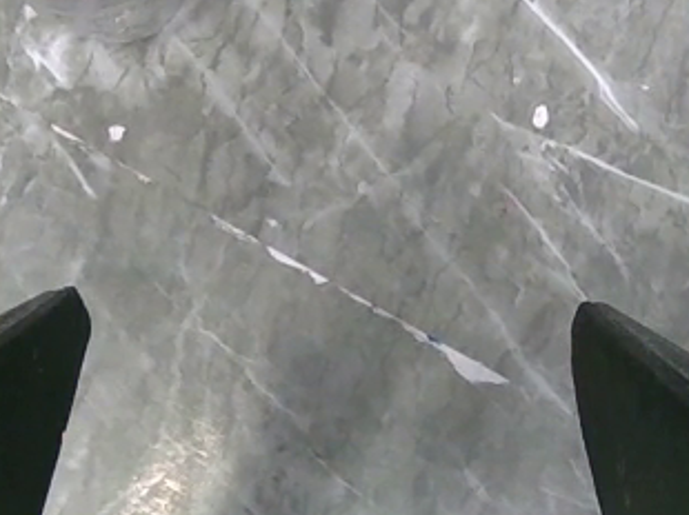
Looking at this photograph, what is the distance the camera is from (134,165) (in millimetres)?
288

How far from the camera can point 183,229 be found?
11.15 inches

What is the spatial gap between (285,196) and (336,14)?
68 millimetres

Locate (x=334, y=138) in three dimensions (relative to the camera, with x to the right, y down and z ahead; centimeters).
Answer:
(-0.3, -4.0, 28.9)

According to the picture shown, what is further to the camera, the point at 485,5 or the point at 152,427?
the point at 485,5

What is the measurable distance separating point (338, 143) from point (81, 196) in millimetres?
86

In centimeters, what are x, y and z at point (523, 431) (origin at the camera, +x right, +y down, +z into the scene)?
(5.5, 5.4, 27.0)

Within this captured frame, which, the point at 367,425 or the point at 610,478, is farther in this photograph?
the point at 367,425

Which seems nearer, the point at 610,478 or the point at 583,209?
the point at 610,478

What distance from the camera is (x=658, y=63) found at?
0.294m

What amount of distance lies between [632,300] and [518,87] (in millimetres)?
80

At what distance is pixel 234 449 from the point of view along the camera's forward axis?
0.884 feet

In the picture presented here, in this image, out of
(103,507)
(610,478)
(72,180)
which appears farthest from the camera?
(72,180)

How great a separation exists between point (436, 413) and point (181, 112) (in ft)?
0.425

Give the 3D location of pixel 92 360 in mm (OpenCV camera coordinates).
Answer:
(-79, 32, 275)

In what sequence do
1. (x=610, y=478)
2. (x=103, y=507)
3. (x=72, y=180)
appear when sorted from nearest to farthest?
(x=610, y=478), (x=103, y=507), (x=72, y=180)

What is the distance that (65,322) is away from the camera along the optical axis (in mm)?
142

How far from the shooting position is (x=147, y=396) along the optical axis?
0.273 meters

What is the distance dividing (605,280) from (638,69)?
7.5 cm

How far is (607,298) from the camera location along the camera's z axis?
278mm

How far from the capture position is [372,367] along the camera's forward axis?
0.274 meters

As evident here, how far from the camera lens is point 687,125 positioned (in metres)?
0.290
